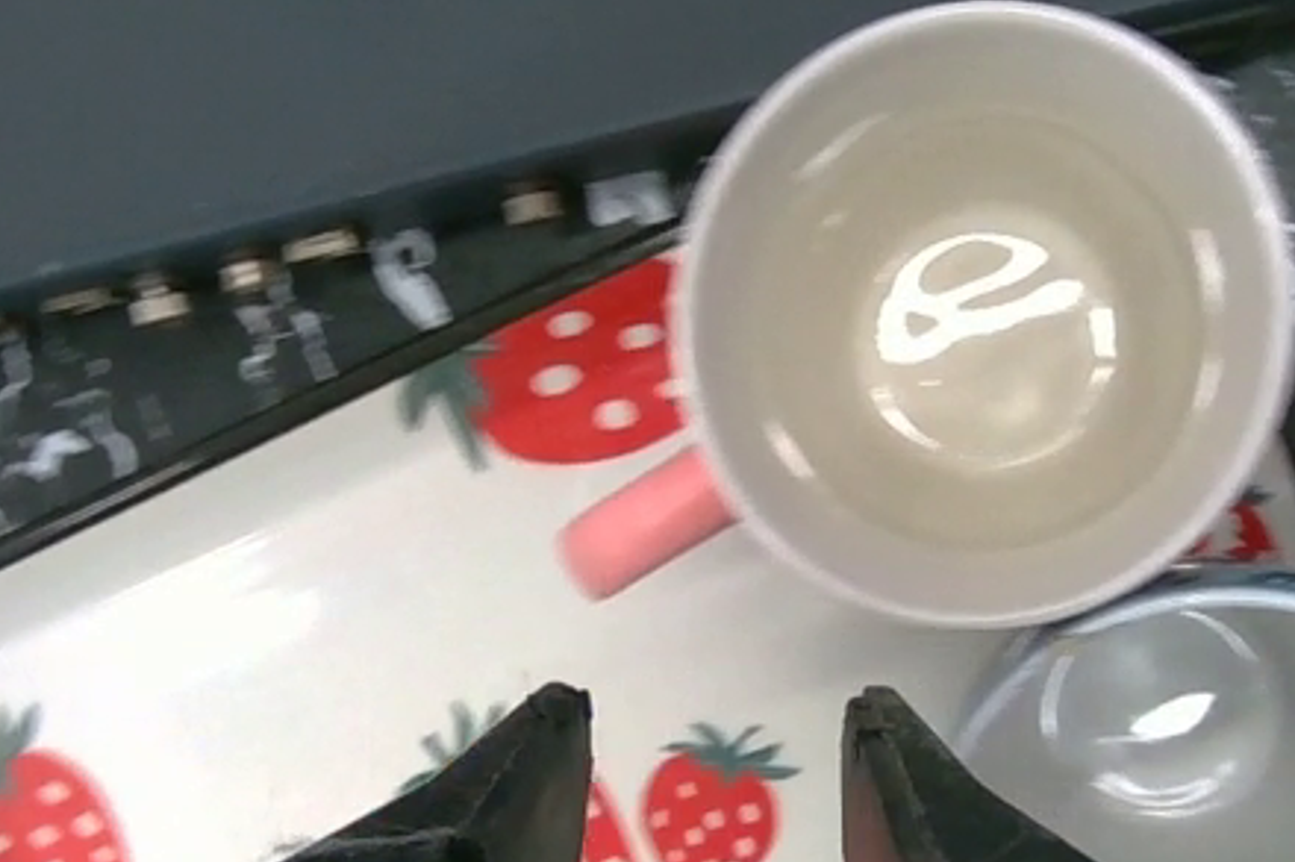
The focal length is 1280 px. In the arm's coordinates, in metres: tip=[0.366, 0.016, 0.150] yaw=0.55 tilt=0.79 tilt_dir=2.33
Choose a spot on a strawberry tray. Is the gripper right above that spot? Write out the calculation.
Strawberry tray: pixel (169, 686)
Going straight down, the gripper lands at: (858, 575)
Error right in the picture ≈ -0.172 m
Error up in the picture ≈ -0.030 m
Picture right, in the arm's axes = (cos(yaw), sin(yaw)) = (cos(0.55), sin(0.55)) = (0.853, 0.523)
Picture up, in the arm's axes = (-sin(yaw), cos(yaw)) = (-0.523, 0.853)
Move = error right × picture right + error up × picture up = -0.172 × (0.853, 0.523) + (-0.030) × (-0.523, 0.853) = (-0.131, -0.116) m
Target = tip + move = (0.366, 0.016) + (-0.131, -0.116) = (0.235, -0.100) m
Length of the move = √((-0.131)² + (-0.116)²) = 0.175 m
Lined up (within 0.02 m)? 0.175 ≥ 0.02, so no
